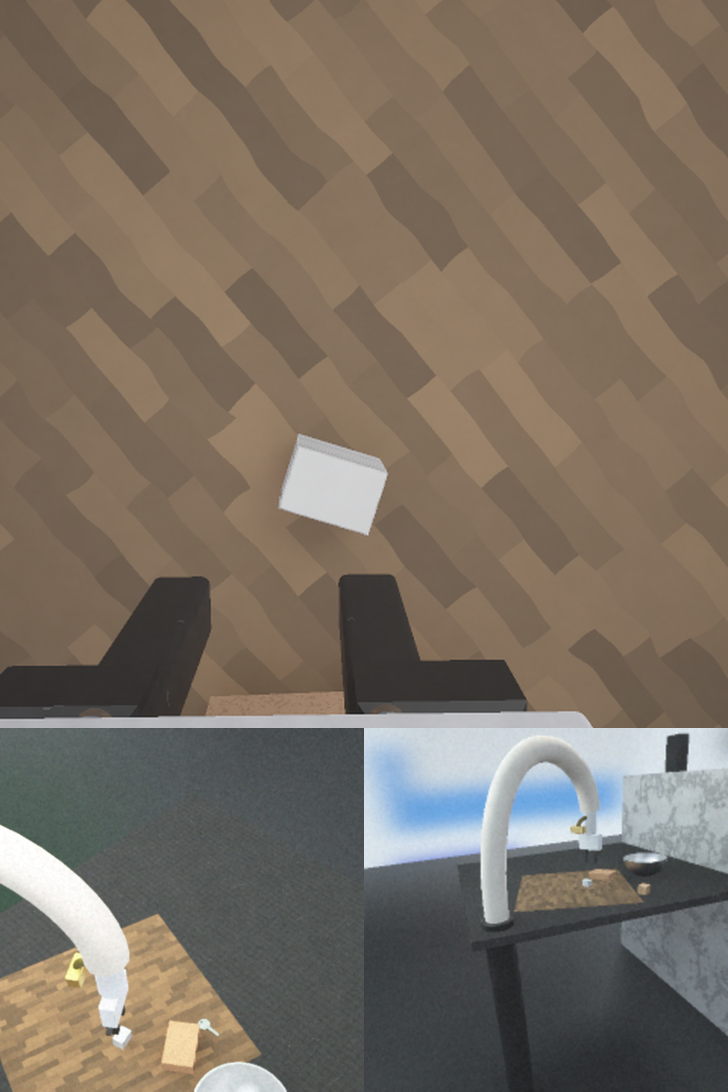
* **the point at (525, 399) ↔ the block at (332, 485) distance:** 7.7cm.
* **distance from camera to the point at (715, 21):** 20.2cm.
* **distance camera to the point at (323, 305):** 19.4cm.
* **straight-line distance the point at (14, 524) to the point at (462, 584):** 16.4cm.
* **measured depth of the point at (675, 46):** 20.1cm.
* **distance camera to the block at (332, 485):** 17.6cm.
* **distance camera to the point at (14, 524):** 18.8cm.
* **the point at (675, 46)–the point at (323, 305) distance:** 15.2cm.
